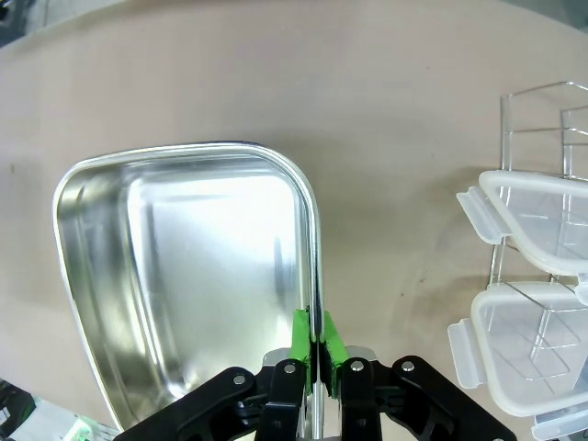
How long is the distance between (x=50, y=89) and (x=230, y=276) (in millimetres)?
328

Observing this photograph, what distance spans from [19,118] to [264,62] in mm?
345

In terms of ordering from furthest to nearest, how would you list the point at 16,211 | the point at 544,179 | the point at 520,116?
the point at 16,211
the point at 520,116
the point at 544,179

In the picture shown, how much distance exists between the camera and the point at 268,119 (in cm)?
29.8

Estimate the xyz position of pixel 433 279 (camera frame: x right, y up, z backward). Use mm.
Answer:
(140, -51, -314)

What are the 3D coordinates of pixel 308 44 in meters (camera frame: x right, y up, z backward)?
(0.013, 0.173, -0.280)

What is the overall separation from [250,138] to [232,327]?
18.2 cm

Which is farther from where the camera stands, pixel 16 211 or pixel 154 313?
pixel 16 211

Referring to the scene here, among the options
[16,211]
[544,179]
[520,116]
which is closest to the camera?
[544,179]

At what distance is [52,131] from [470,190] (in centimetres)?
45.0

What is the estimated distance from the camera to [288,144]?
0.989 ft

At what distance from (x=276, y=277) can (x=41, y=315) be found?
1.231 ft

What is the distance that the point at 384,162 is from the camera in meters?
0.296

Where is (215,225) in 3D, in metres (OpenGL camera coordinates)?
(-0.069, 0.003, -0.285)

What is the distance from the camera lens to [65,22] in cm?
29.0

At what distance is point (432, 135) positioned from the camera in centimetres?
28.7

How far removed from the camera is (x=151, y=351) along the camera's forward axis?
11.94 inches

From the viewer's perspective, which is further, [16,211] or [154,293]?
[16,211]

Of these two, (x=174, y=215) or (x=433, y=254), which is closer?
(x=174, y=215)

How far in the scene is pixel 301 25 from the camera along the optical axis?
0.276 meters

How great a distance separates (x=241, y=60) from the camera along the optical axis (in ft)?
0.946

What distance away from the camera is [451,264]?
0.309 meters

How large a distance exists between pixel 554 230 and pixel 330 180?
26.0cm
